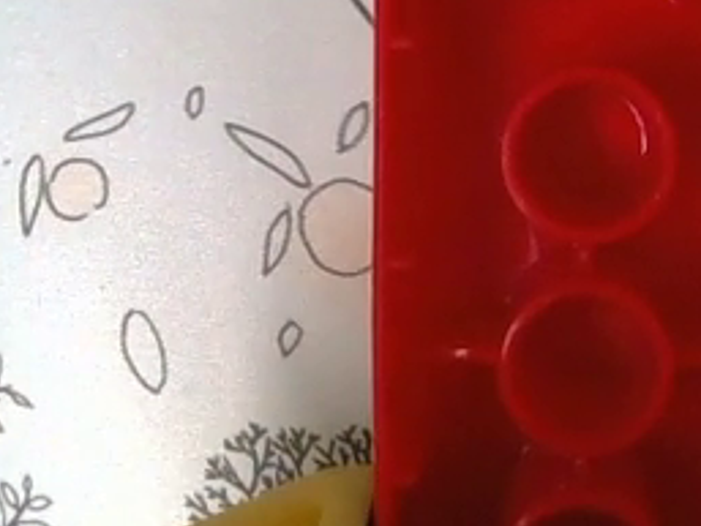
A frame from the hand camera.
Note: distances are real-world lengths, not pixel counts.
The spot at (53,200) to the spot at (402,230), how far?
about 39 mm

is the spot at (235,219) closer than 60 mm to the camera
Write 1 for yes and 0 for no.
0

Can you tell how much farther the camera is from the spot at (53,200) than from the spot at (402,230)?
about 23 mm

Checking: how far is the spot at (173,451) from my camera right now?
about 109 mm

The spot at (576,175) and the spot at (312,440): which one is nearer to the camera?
the spot at (576,175)

